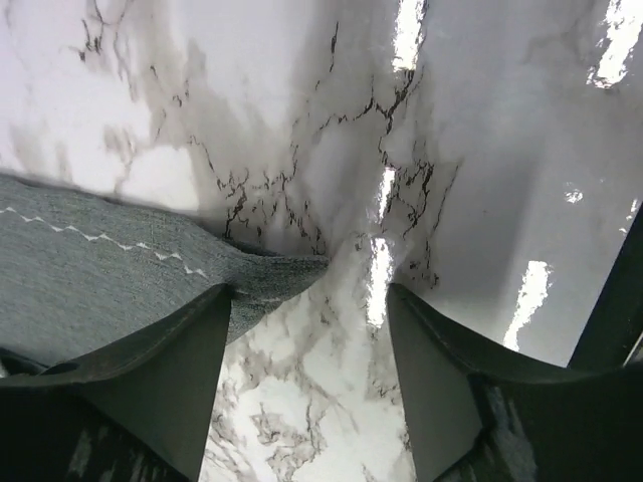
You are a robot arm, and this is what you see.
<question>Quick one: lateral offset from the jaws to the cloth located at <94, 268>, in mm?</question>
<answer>left by 117 millimetres</answer>
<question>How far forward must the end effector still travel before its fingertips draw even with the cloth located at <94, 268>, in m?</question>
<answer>0.045 metres</answer>
